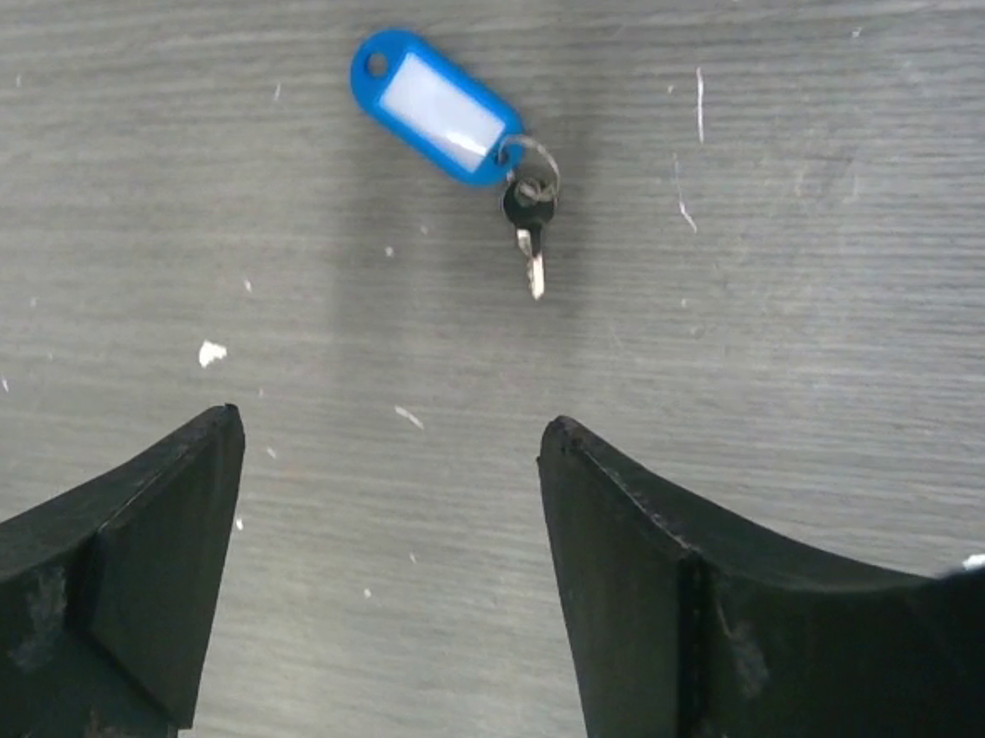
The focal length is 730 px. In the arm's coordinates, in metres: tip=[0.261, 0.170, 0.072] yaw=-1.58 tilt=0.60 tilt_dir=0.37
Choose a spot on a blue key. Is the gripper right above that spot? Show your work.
Blue key: pixel (413, 91)
Where the gripper would land: (445, 341)
Error right in the picture ~ -0.008 m
Error up in the picture ~ 0.067 m
Picture right, in the arm's axes = (cos(yaw), sin(yaw)) = (cos(-1.58), sin(-1.58)) = (-0.009, -1.000)
Picture up, in the arm's axes = (-sin(yaw), cos(yaw)) = (1.000, -0.009)
Move = error right * picture right + error up * picture up = -0.008 * (-0.009, -1.000) + 0.067 * (1.000, -0.009) = (0.067, 0.007) m
Goal = tip + move = (0.261, 0.170) + (0.067, 0.007) = (0.328, 0.177) m
Length of the move = sqrt(0.067**2 + 0.007**2) = 0.067 m
Lined up (within 0.02 m)? 0.067 >= 0.02, so no
